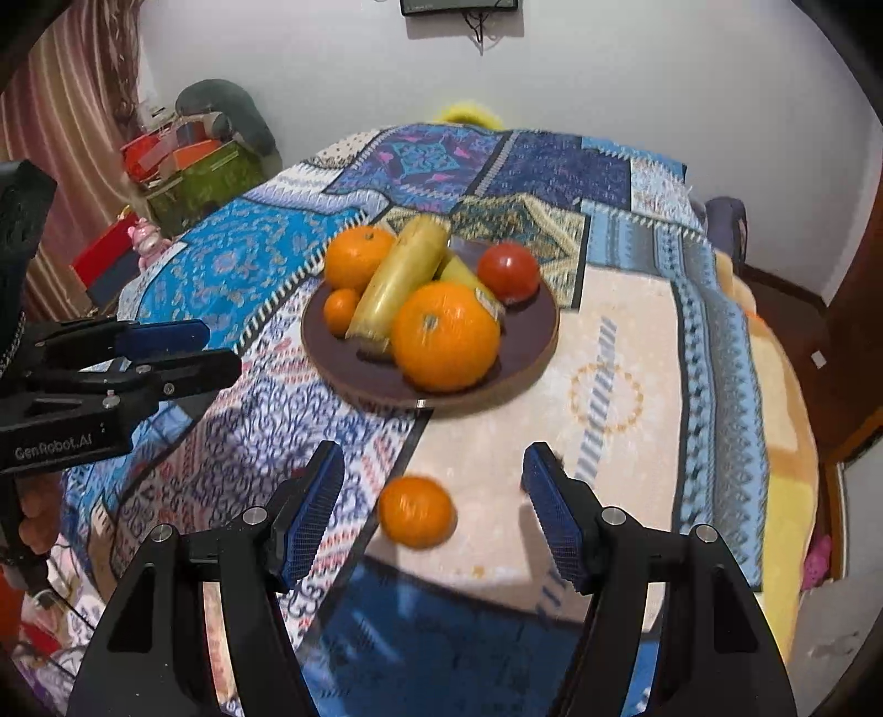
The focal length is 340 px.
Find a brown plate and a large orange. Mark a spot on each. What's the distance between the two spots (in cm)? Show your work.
Brown plate: at (528, 342), depth ≈ 22.3 cm
Large orange: at (446, 337), depth ≈ 17.5 cm
Offset across the image ≈ 5.8 cm
Depth offset = 22.3 - 17.5 = 4.8 cm
Straight-line distance = sqrt(offset across the image^2 + depth offset^2) = sqrt(5.8^2 + 4.8^2) = 7.5 cm
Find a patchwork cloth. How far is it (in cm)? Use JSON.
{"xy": [605, 217], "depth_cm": 34.8}
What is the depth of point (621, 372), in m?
0.213
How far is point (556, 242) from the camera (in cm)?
32.7
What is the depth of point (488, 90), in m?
0.918
